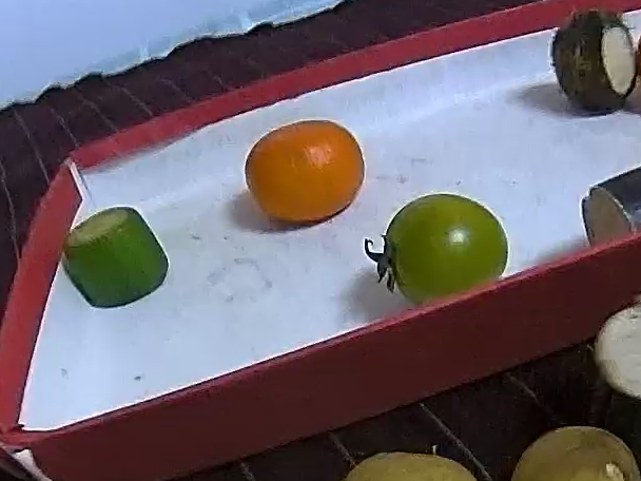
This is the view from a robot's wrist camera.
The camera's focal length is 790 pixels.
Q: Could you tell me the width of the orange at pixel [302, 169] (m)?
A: 0.044 meters.
